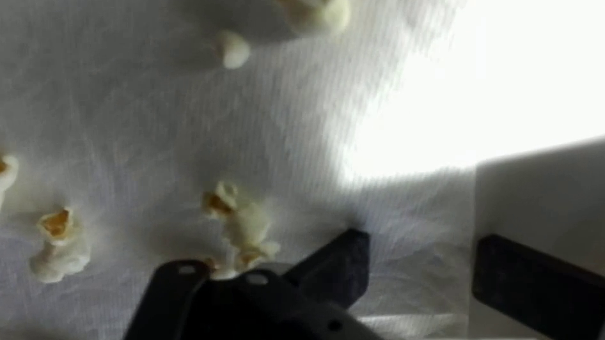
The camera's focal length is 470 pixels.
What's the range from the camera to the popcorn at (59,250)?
The popcorn at (59,250) sits about 15.9 centimetres away.
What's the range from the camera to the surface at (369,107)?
The surface at (369,107) sits about 12.6 centimetres away.
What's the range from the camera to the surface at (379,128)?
The surface at (379,128) sits about 12.9 centimetres away.
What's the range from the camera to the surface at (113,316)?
The surface at (113,316) sits about 17.8 centimetres away.
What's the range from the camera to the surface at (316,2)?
The surface at (316,2) sits about 11.2 centimetres away.
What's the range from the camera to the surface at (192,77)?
The surface at (192,77) sits about 12.8 centimetres away.
